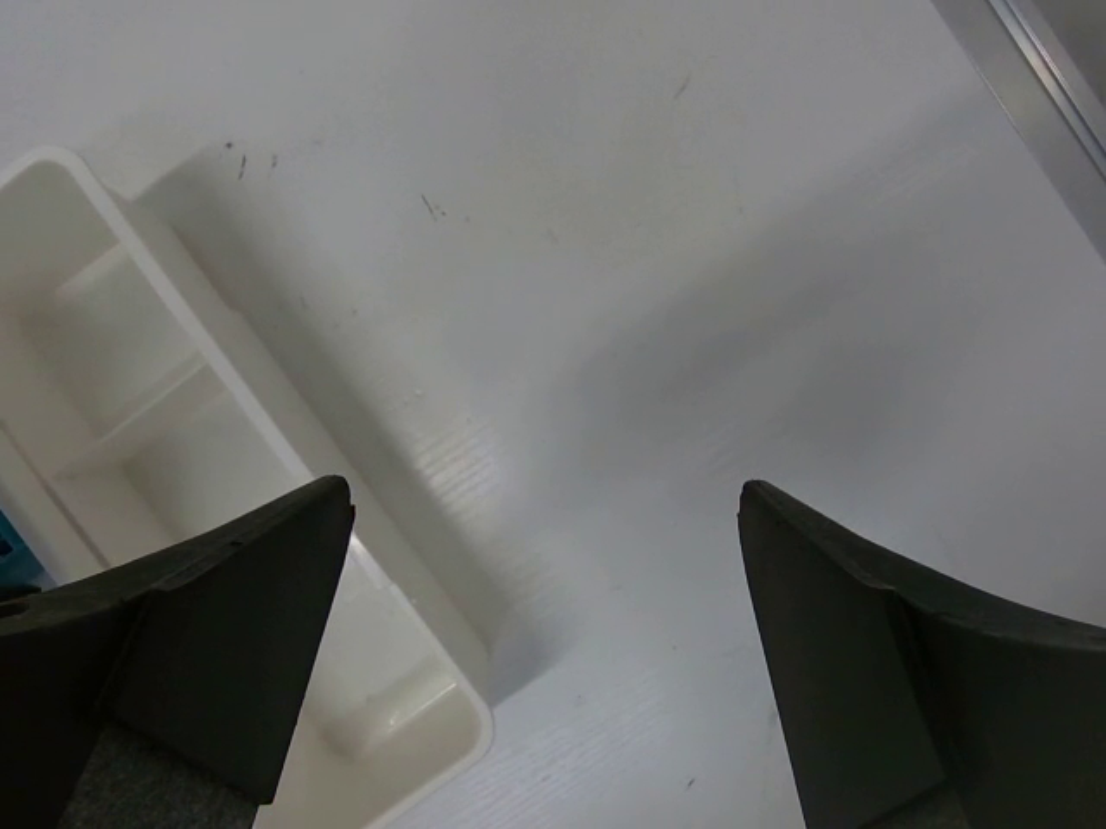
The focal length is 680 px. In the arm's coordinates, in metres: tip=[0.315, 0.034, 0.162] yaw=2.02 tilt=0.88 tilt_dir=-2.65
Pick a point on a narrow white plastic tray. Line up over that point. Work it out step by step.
Narrow white plastic tray: at (151, 422)
Going straight down, the gripper lands at: (574, 456)
Offset right in the picture ≈ -0.181 m
Offset up in the picture ≈ 0.014 m
Picture right, in the arm's axes = (cos(yaw), sin(yaw)) = (cos(2.02), sin(2.02)) = (-0.434, 0.901)
Picture up, in the arm's axes = (-sin(yaw), cos(yaw)) = (-0.901, -0.434)
Move = offset right × picture right + offset up × picture up = -0.181 × (-0.434, 0.901) + 0.014 × (-0.901, -0.434) = (0.066, -0.169) m
Goal = tip + move = (0.315, 0.034) + (0.066, -0.169) = (0.381, -0.135) m
Distance to move = √(0.066² + (-0.169)²) = 0.181 m
Lined up already (within 0.02 m)? 0.181 ≥ 0.02, so no
